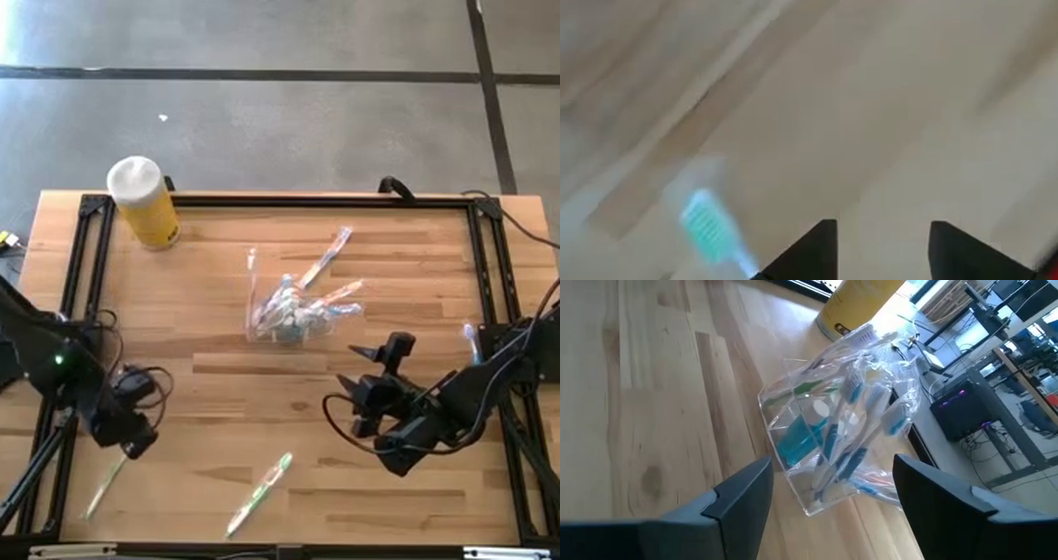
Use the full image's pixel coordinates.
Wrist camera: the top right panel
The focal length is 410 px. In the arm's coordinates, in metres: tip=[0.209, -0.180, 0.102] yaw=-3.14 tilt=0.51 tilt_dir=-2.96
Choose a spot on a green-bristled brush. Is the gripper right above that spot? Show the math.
Green-bristled brush: at (712, 230)
Going straight down, the gripper lands at: (768, 167)
Gap right in the picture ≈ -0.028 m
Gap up in the picture ≈ -0.026 m
Picture right, in the arm's axes = (cos(yaw), sin(yaw)) = (cos(-3.14), sin(-3.14)) = (-1.000, -0.002)
Picture up, in the arm's axes = (-sin(yaw), cos(yaw)) = (0.002, -1.000)
Move = gap right * picture right + gap up * picture up = -0.028 * (-1.000, -0.002) + (-0.026) * (0.002, -1.000) = (0.028, 0.026) m
Target = tip + move = (0.209, -0.180) + (0.028, 0.026) = (0.237, -0.154) m
Distance to move = sqrt(0.028^2 + 0.026^2) = 0.038 m
Lined up (within 0.02 m)? 0.038 >= 0.02, so no
